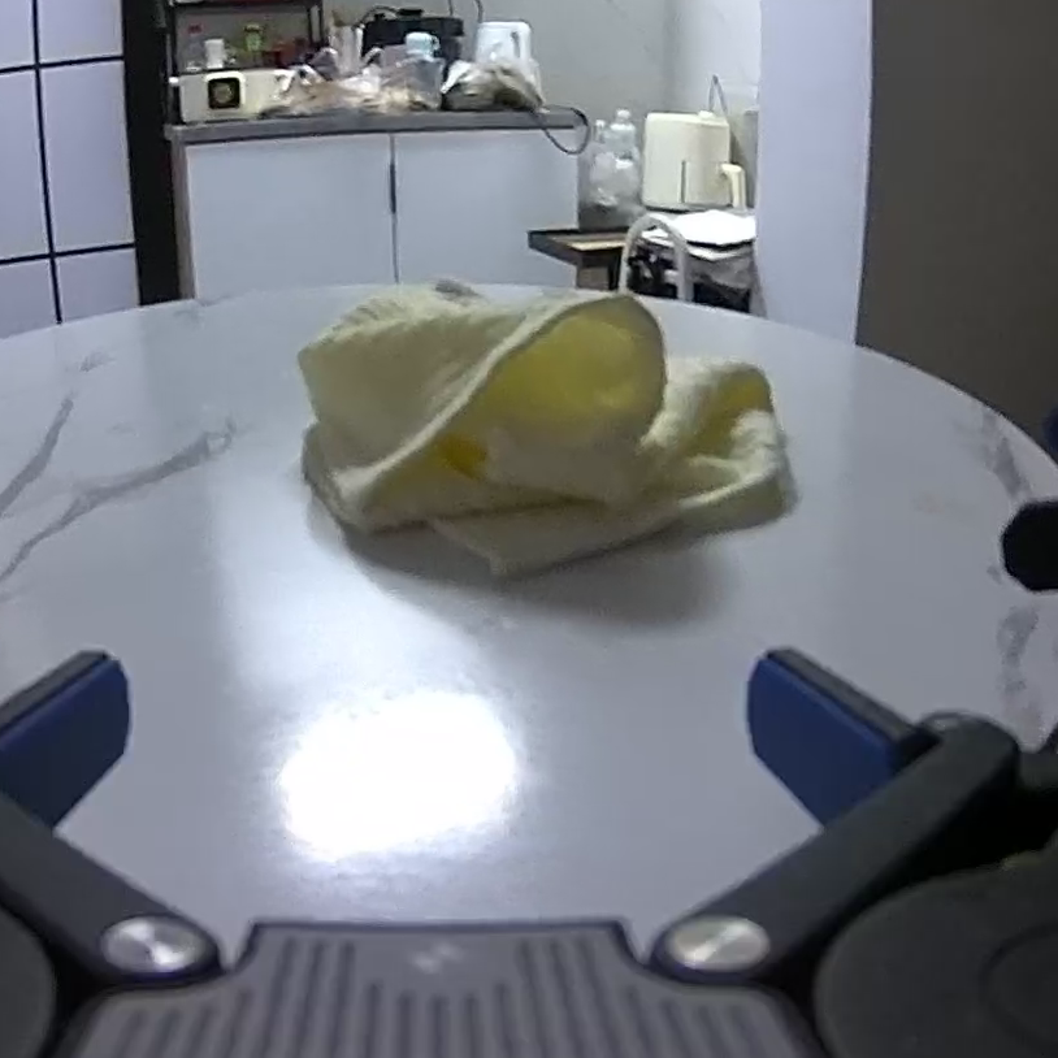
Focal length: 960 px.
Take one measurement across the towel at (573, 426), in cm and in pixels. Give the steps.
True size ≈ 17.2 cm
Endpoints: (307, 436), (776, 419)
Size in the image = √((776 - 307)² + (436 - 419)²) = 469 px
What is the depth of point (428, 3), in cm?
257.9
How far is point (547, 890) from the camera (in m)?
0.156
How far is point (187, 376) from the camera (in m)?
0.460
